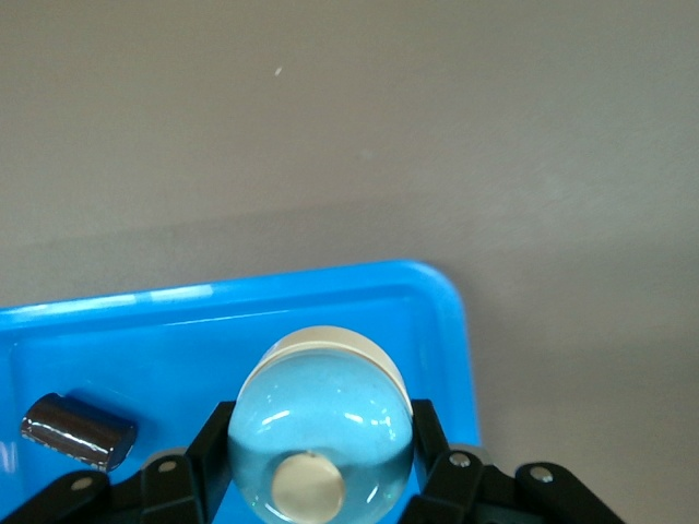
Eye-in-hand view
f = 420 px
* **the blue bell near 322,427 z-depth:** 115 millimeters.
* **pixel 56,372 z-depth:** 287 millimeters.
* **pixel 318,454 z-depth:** 113 millimeters.
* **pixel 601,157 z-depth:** 269 millimeters.
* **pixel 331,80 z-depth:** 280 millimeters.
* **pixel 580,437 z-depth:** 270 millimeters.
